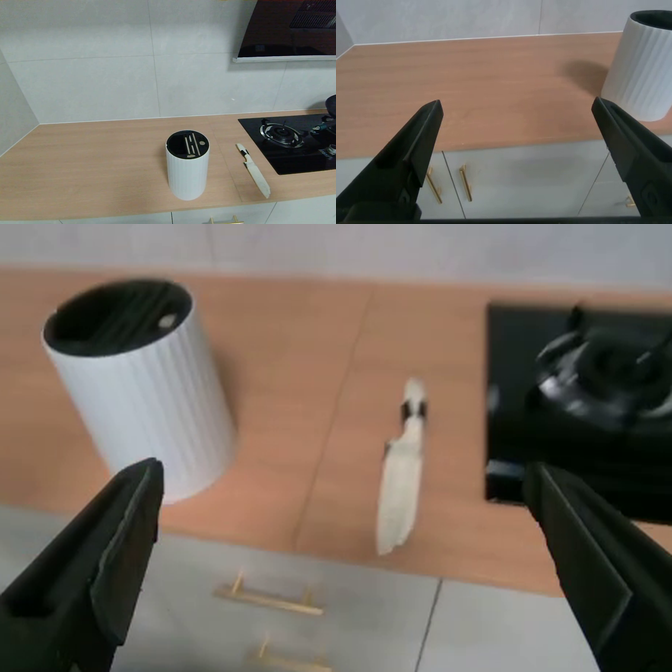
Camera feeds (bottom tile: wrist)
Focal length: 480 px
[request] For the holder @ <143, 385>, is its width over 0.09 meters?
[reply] Yes.
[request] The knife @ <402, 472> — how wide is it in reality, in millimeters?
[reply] 44
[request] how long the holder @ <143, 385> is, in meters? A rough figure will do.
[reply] 0.24
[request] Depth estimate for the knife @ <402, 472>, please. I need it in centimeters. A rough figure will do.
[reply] 56
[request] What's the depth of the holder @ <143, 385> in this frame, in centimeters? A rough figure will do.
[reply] 44
